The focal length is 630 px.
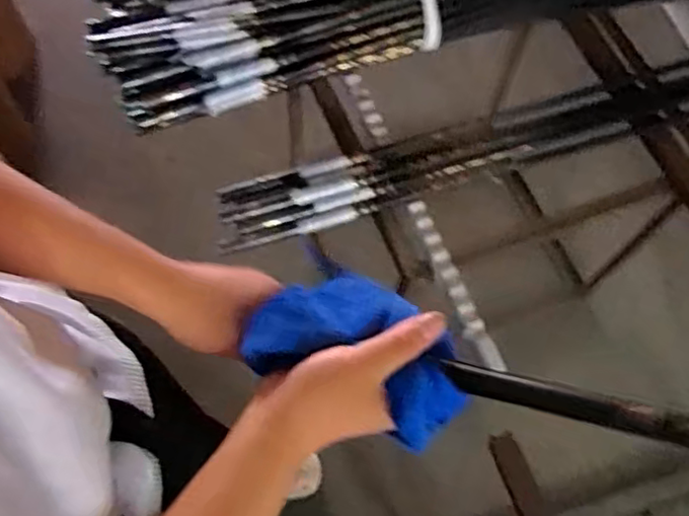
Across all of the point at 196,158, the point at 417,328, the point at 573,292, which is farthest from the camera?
the point at 196,158

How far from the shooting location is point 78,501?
0.333 m

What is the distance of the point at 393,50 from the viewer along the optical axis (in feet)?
3.185

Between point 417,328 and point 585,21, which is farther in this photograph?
point 585,21

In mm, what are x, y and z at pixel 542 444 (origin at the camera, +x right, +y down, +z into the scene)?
(406, 383, 1294)

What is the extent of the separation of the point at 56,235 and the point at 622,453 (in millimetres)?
1185

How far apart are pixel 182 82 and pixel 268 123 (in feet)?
2.363

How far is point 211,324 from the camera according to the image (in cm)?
41.1

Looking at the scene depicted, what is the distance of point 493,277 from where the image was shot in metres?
1.528

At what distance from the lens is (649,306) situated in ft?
4.440

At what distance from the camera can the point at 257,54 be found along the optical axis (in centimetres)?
90.8

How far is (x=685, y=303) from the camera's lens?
4.312 ft

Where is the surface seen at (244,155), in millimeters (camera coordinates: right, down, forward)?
(-255, -259, 1625)

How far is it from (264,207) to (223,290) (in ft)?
1.560

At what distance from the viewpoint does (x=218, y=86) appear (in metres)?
0.899

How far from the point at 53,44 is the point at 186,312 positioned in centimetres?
159.2

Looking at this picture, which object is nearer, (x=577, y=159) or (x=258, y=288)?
(x=258, y=288)

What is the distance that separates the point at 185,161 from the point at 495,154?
940 mm

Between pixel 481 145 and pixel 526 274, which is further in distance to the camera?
pixel 526 274

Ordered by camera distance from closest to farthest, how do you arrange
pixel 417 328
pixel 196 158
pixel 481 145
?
pixel 417 328 → pixel 481 145 → pixel 196 158

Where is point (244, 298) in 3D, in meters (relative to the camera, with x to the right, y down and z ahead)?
(-0.066, 0.027, 0.417)

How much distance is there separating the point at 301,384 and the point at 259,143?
4.305 feet

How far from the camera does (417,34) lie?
37.81 inches
